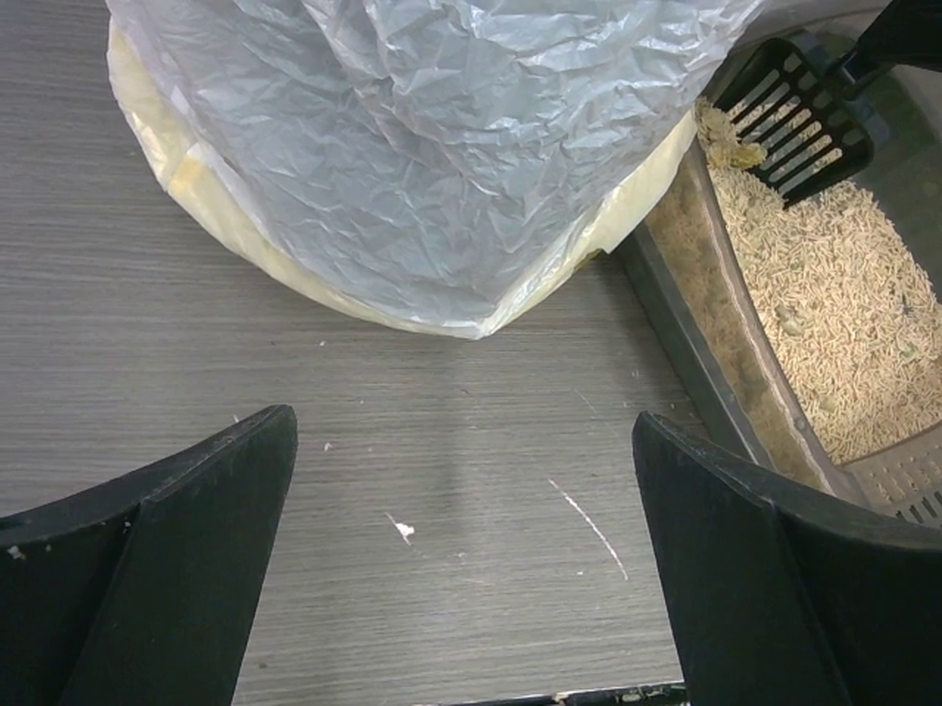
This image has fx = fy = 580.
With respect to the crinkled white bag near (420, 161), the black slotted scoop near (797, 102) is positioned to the right in the frame.
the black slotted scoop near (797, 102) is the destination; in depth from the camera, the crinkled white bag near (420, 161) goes farther
